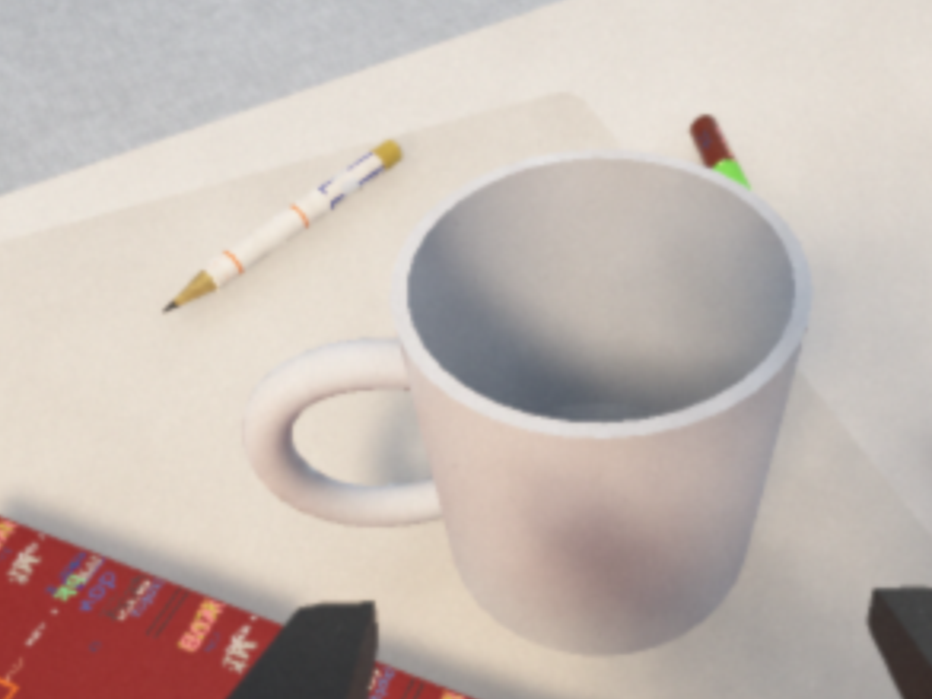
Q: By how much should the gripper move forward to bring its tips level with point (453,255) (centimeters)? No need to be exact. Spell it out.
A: Eleven centimetres.
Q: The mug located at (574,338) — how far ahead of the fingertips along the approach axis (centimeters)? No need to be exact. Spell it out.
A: Fourteen centimetres.
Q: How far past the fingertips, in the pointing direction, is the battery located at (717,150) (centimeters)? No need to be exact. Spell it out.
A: Twenty-four centimetres.
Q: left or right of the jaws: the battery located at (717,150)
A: Right.
